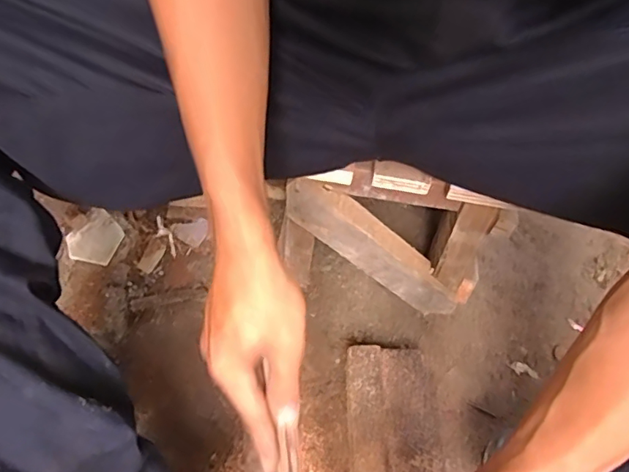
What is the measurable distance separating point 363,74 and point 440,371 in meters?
0.433

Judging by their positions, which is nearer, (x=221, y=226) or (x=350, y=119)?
(x=221, y=226)

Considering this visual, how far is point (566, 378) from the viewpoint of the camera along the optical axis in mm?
313

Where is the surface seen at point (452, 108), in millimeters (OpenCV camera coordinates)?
(94, -87, 354)

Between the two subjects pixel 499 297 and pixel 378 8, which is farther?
pixel 499 297

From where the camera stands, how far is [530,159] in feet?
1.205

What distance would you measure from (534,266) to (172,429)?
556 millimetres

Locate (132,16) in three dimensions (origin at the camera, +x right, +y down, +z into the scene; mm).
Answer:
(-132, -159, 375)

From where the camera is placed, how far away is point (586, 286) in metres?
0.768

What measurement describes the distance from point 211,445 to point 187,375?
89 millimetres

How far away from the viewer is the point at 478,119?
1.164 feet

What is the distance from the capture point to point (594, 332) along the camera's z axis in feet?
0.976

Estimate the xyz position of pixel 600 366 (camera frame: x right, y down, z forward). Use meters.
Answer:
(0.161, 0.073, 0.291)

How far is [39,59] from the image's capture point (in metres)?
0.339

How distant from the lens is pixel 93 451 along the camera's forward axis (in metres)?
0.354

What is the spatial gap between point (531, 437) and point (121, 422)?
0.278 metres

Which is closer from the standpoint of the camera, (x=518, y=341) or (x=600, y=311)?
(x=600, y=311)

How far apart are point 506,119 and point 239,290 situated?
21.0 centimetres

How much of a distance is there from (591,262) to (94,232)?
29.32 inches

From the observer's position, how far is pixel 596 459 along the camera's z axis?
302 mm

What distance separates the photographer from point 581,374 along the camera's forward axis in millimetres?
301

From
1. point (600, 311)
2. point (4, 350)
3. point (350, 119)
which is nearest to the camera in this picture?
point (600, 311)

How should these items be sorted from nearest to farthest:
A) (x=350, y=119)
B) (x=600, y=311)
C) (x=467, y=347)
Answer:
(x=600, y=311) → (x=350, y=119) → (x=467, y=347)
